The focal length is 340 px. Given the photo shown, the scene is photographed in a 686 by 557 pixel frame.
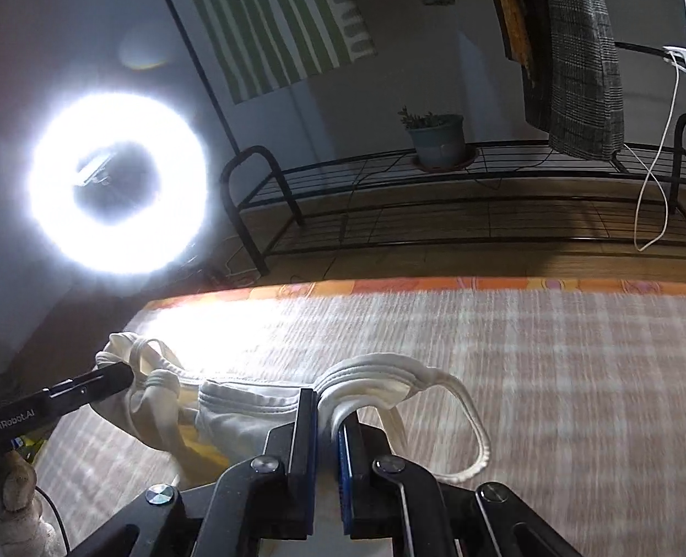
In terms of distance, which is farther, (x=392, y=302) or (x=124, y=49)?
(x=124, y=49)

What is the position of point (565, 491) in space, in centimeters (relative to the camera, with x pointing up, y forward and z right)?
(-12.4, 14.3, 14.0)

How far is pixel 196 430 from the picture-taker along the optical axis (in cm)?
15.4

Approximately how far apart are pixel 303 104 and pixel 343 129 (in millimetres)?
183

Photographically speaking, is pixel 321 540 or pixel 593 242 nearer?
pixel 321 540

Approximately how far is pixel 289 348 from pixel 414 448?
16.3cm

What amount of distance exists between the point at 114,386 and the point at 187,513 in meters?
0.176

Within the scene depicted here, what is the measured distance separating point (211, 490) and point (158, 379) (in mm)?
135

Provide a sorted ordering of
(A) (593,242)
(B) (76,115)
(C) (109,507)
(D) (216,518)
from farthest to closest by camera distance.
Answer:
(A) (593,242)
(B) (76,115)
(C) (109,507)
(D) (216,518)

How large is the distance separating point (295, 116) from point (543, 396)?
129.6 cm

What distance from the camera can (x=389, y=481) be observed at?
0.069 meters

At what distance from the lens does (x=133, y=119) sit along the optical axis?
353mm

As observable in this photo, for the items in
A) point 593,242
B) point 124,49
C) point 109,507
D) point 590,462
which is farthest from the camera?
point 124,49

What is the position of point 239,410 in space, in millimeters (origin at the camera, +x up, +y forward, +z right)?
(-61, 144, -48)

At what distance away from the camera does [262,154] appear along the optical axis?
1110 mm

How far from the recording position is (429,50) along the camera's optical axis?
92.2 cm

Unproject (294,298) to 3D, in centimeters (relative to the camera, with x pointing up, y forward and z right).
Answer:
(-2.2, 38.9, -5.6)

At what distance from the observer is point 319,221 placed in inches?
48.25

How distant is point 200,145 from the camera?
0.431 metres

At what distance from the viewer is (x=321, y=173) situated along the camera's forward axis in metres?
1.110

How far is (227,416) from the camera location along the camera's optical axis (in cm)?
14.2

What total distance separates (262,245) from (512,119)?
1.012m

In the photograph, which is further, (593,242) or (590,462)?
(593,242)
